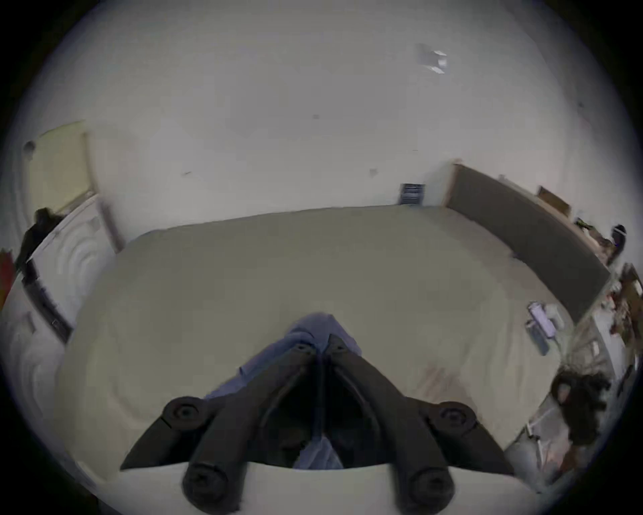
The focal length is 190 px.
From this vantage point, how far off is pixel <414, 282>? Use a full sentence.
The depth of pixel <414, 282> is 0.425 m.
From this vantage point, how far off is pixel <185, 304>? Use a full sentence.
The depth of pixel <185, 304> is 0.353 m.
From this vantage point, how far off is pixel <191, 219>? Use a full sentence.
The depth of pixel <191, 219> is 0.582 m.
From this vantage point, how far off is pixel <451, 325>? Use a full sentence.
The depth of pixel <451, 325> is 0.331 m.
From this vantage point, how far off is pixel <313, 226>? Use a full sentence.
The depth of pixel <313, 226> is 0.593 m.
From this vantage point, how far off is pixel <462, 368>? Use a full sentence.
The depth of pixel <462, 368> is 0.257 m.
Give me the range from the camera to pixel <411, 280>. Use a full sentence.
Pixel <411, 280> sits 0.429 m from the camera.
